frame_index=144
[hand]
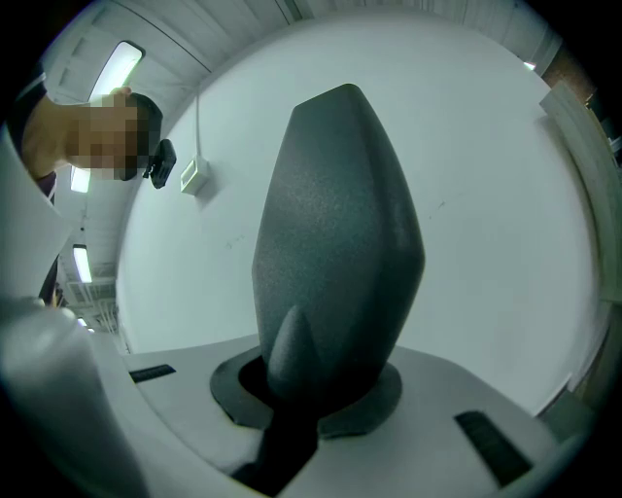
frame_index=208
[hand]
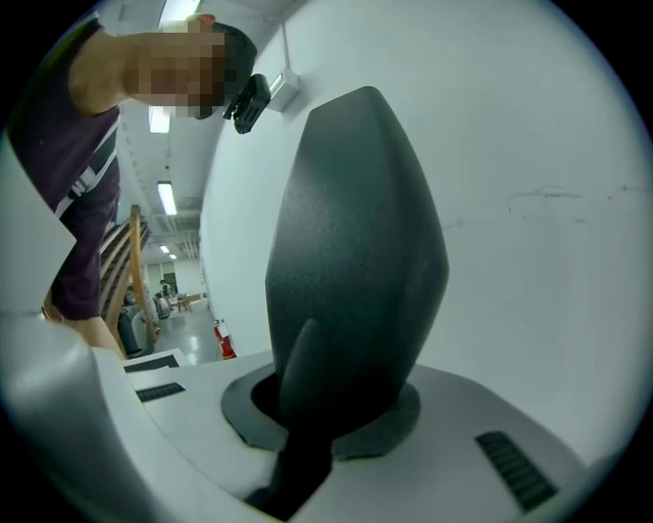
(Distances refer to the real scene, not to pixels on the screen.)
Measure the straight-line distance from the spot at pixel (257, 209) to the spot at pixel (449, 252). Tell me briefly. About 474 mm, straight-line.
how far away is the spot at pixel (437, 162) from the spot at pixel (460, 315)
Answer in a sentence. It comes to 160 mm.
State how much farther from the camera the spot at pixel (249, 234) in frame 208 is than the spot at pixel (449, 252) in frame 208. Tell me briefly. 368 mm farther.
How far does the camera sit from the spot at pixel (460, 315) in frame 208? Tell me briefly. Maybe 125 mm.
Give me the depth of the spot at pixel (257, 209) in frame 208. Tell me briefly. Roughly 431 mm from the viewpoint.
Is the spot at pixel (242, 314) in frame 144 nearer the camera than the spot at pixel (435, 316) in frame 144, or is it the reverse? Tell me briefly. the spot at pixel (435, 316) in frame 144
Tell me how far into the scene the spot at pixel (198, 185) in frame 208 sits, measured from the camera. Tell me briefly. Depth: 2127 mm.
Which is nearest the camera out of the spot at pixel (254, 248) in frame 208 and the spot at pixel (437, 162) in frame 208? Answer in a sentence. That's the spot at pixel (437, 162) in frame 208.
